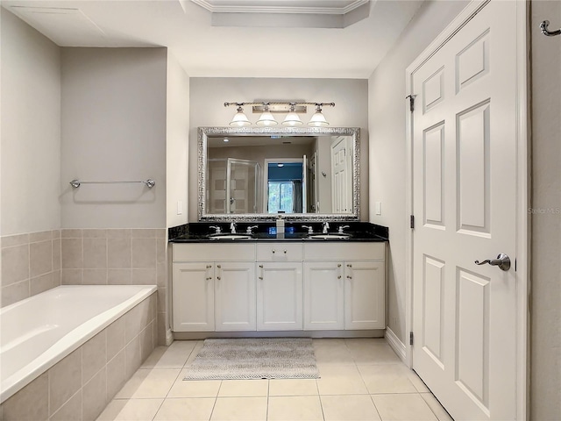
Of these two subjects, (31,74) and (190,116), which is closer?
(31,74)

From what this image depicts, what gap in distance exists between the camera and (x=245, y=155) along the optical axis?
3.09m

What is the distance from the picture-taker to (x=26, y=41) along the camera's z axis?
2102mm

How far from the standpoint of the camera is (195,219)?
3020 mm

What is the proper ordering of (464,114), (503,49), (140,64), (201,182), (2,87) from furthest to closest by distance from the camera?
(201,182), (140,64), (2,87), (464,114), (503,49)

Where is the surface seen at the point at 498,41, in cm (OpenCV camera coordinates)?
(87, -68, 123)

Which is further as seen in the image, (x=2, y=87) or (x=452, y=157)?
(x=2, y=87)

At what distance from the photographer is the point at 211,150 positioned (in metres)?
3.06

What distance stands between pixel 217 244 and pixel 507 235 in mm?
1943

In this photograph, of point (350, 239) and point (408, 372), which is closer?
point (408, 372)

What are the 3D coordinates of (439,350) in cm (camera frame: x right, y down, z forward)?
(89, 78, 172)

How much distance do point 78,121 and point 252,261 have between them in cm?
178

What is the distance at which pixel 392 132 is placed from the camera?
241cm

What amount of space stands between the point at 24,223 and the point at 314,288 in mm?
2141

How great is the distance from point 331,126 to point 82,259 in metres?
2.50

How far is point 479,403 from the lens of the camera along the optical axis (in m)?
1.37

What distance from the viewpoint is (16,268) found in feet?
6.55

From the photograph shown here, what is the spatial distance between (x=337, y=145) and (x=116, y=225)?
214cm

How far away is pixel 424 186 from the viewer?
188cm

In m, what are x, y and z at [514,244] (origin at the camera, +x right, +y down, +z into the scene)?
(0.88, 0.13, 1.15)

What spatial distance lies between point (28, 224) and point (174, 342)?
1.38 metres

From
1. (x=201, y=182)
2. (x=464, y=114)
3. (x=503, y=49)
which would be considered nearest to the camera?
(x=503, y=49)

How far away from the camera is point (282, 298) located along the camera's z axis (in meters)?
2.54
